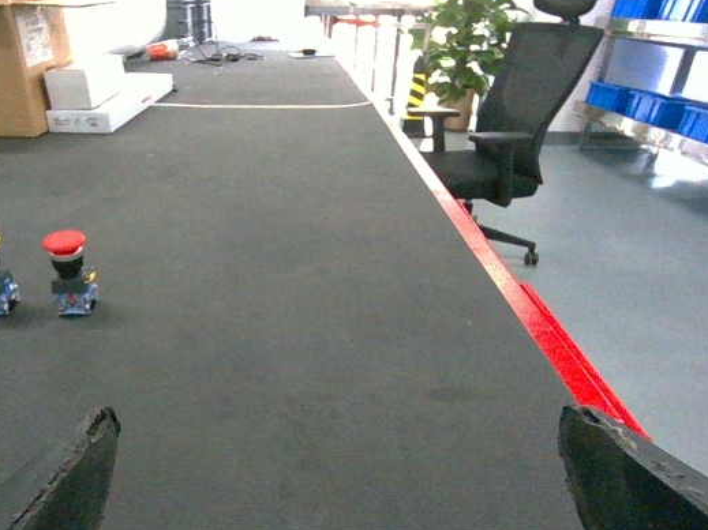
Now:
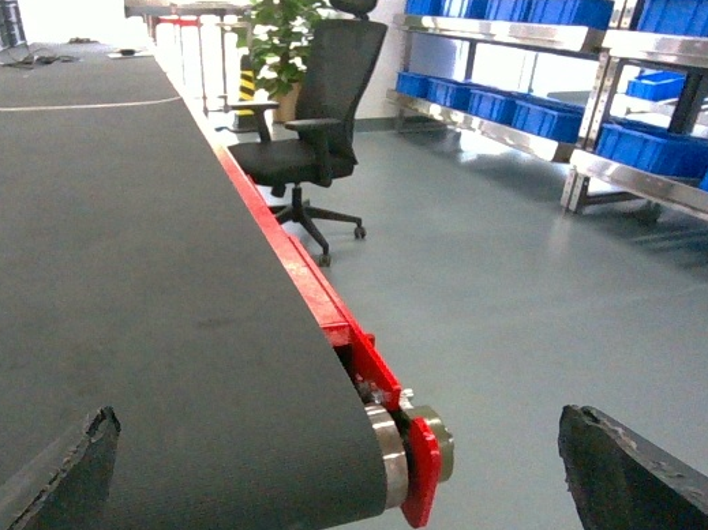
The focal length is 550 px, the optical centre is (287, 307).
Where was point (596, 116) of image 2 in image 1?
out of view
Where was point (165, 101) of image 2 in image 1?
[354, 106]
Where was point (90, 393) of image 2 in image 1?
[313, 467]
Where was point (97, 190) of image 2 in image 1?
[294, 201]
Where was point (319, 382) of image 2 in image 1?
hidden
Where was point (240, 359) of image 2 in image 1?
[490, 451]
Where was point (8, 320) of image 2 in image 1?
[216, 352]
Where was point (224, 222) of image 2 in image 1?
[438, 256]
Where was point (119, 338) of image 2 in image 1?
[338, 396]
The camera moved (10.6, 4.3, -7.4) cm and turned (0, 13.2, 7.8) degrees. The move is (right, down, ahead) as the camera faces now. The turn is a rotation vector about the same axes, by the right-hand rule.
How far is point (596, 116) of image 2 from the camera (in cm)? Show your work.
Same point in image 1: out of view, so can't triangulate
Estimated depth: about 270.2 cm
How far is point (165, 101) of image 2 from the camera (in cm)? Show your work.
Same point in image 1: (354, 106)
Lens distortion: small
Corrected for the turn = (354, 106) rotated by (0, -13.2, -7.8) degrees = (199, 107)
Parallax in x = 199 - 165 = 34 px
Pixels from centre = 199 - 287 = -88 px
Depth = (focal length * move right - pixels from centre * move ahead) / parallax = (550 * 10.6 - (-88) * (-7.4)) / 34 = (5830 - 651.2) / 34 = 5178.8 / 34 = 152.3 cm
